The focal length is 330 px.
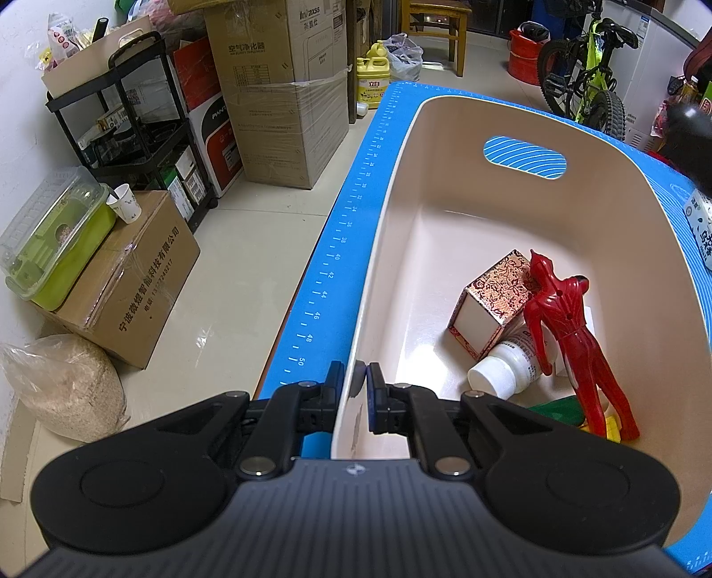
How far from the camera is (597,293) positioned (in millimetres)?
254

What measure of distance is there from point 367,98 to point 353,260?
126.7cm

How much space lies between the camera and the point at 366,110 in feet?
4.161

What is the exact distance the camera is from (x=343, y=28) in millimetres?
835

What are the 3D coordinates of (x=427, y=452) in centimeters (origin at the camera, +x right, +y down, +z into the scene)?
(1.4, 3.4, 6.3)

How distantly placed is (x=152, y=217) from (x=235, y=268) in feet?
0.907

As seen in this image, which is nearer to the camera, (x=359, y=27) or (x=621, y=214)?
(x=621, y=214)

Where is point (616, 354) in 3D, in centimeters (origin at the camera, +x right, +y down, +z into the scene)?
(21.0, 5.2, 21.1)

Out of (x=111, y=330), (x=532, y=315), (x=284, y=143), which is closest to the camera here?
(x=532, y=315)

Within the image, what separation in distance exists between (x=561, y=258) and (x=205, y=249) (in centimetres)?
90.5

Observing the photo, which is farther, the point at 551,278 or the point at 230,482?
the point at 551,278

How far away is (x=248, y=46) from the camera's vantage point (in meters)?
0.629

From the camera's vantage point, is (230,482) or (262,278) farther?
(262,278)

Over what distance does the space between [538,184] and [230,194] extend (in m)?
1.000

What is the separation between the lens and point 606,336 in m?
0.229

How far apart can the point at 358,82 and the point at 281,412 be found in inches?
56.69

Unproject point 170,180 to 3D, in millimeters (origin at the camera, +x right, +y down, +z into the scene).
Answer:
(-524, -303, 765)

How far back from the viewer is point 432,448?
0.064 metres

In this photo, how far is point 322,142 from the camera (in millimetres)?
997

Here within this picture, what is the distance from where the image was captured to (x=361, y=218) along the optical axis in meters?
0.309

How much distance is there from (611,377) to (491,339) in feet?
0.289

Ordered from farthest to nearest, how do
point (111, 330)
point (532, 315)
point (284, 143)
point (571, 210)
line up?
point (284, 143) > point (111, 330) > point (571, 210) > point (532, 315)

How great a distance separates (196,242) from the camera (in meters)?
0.918
